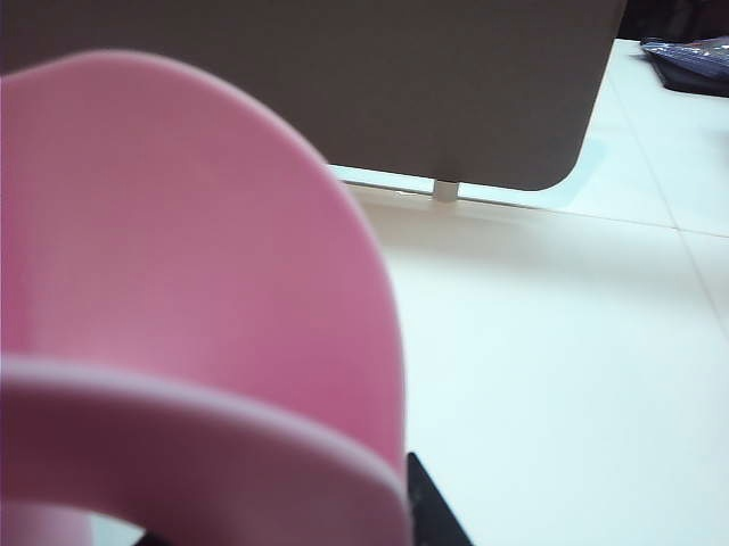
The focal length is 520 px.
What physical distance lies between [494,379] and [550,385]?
32 millimetres

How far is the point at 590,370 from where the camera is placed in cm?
31.4

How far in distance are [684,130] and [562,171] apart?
315 mm

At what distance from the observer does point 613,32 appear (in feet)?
1.19

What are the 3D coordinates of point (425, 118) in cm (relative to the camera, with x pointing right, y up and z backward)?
(4.5, 12.5, -42.6)

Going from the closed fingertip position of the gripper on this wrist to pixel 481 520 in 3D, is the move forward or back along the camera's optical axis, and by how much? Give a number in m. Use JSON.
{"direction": "forward", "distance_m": 0.142}

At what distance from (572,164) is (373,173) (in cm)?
18.1

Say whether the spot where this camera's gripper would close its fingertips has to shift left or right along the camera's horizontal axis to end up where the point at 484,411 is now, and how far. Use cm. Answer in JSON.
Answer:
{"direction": "right", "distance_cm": 7.2}

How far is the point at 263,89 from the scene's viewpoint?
1.446ft

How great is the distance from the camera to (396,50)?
15.65 inches

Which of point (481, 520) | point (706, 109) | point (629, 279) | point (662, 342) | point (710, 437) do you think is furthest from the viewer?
point (706, 109)

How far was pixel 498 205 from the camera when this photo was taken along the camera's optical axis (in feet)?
1.55

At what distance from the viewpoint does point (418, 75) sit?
40.5 centimetres

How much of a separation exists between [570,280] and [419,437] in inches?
7.31

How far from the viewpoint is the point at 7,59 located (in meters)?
0.48

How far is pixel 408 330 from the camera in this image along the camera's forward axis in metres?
0.34

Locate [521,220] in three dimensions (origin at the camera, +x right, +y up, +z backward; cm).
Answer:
(13.0, 4.5, -45.1)

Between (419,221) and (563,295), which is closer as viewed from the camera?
(563,295)

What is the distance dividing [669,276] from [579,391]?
155mm

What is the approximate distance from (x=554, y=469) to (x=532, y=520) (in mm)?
31

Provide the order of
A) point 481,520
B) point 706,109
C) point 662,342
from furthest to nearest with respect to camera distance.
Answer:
point 706,109 > point 662,342 > point 481,520

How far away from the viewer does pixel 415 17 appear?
0.38 meters

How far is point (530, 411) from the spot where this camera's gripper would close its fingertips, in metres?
0.22

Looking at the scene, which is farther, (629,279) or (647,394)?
(629,279)

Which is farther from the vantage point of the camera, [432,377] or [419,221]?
[419,221]

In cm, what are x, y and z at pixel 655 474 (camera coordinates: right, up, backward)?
(14.2, -10.2, -26.0)

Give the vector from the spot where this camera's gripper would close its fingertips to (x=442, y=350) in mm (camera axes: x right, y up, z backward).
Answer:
(53, -12, -226)
